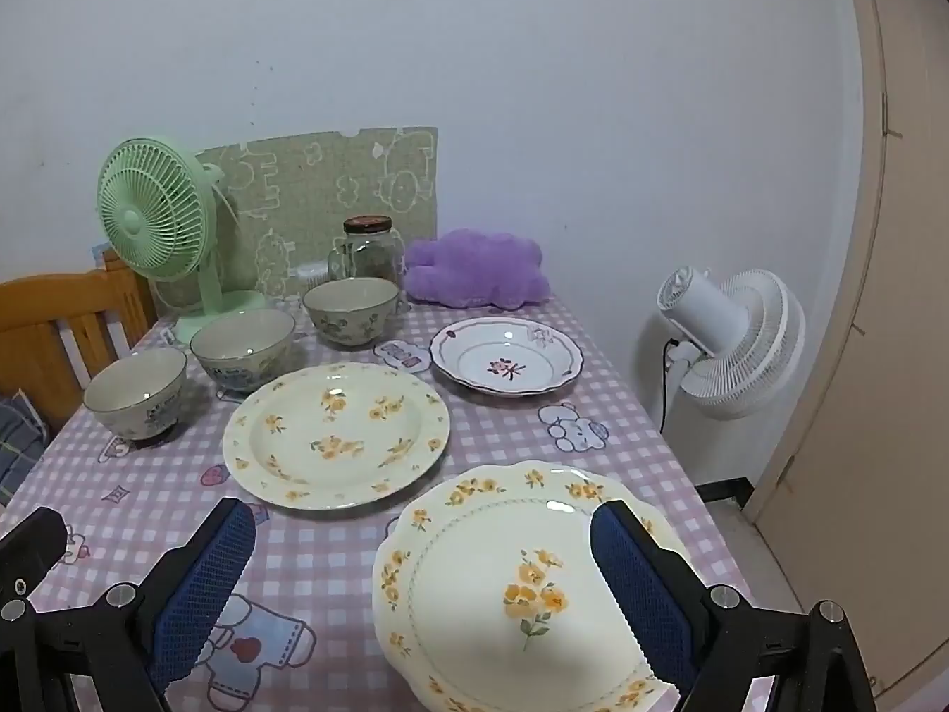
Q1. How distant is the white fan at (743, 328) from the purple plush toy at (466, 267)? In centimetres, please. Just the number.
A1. 48.2

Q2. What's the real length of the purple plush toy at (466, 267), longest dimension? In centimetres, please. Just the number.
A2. 21.2

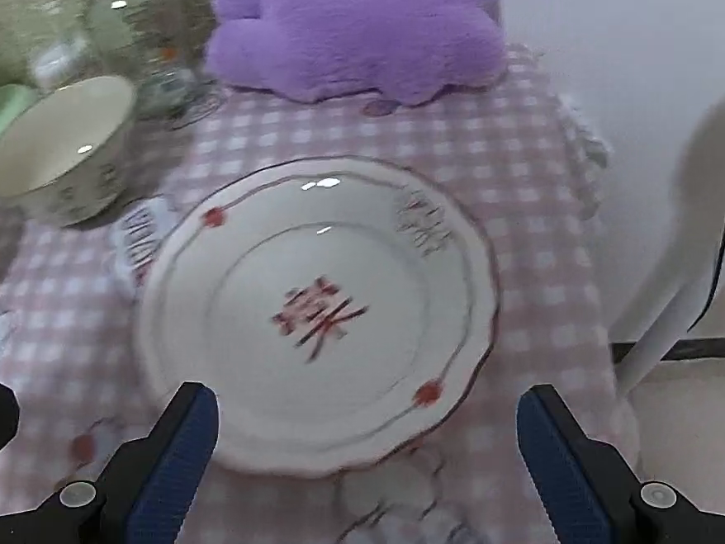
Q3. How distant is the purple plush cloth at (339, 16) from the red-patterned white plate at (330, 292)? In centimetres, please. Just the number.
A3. 19.4

